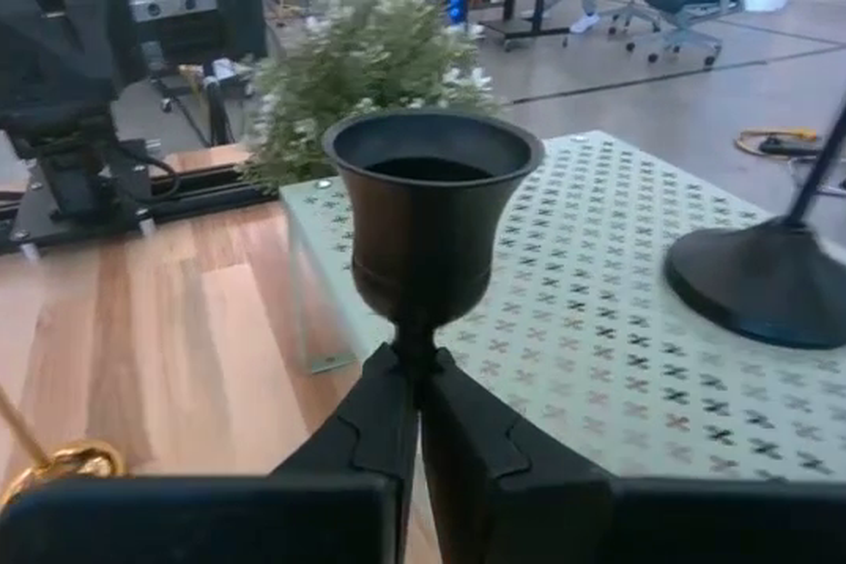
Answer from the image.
Centering the claw on the black candle stick holder at pixel (432, 205) means moving it 0.0 centimeters right and 3.9 centimeters up.
The black candle stick holder at pixel (432, 205) lies at roughly 8.0 centimeters from the camera.
